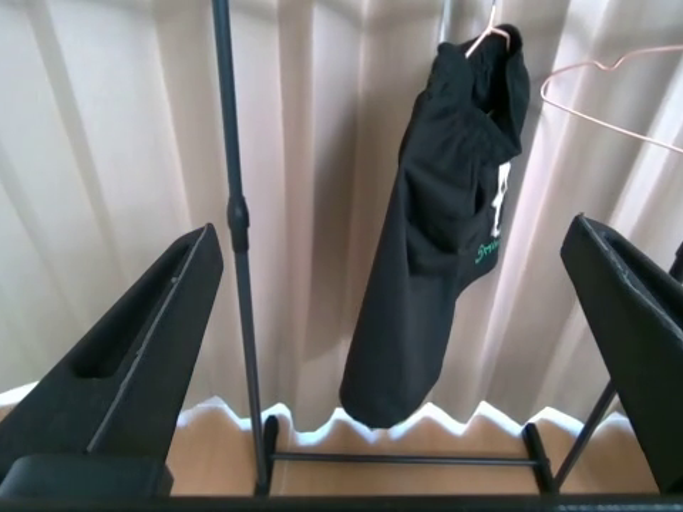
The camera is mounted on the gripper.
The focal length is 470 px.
Where along the depth axis is the point at (512, 326), counting from the camera? Report lengths in mm. A rough figure will do.
Somewhere near 1243 millimetres.
Where along the depth axis is the point at (588, 433), counting from the camera? Report lengths in mm. A rough figure will do.
Somewhere near 1038 millimetres.
Where along the depth axis is the point at (61, 188), counting from the camera? Report lengths in mm. A rough figure will do.
Somewhere near 1000 millimetres.
Where along the depth axis is the point at (551, 30), counting from the camera? Report lengths in mm. A rough figure will do.
Somewhere near 744 millimetres.
Where along the depth axis is the point at (446, 470), counting from the camera? Report lengths in mm. A rough figure will do.
Somewhere near 1305 millimetres.
Where along the depth axis is the point at (419, 209), counting from the camera? Report lengths in mm. A rough figure will do.
Somewhere near 543 millimetres.
Tell me how far into the scene the point at (373, 435) sits, measured from the camera. Report lengths in mm. A rough figure will do.
Roughly 1388 millimetres from the viewpoint.
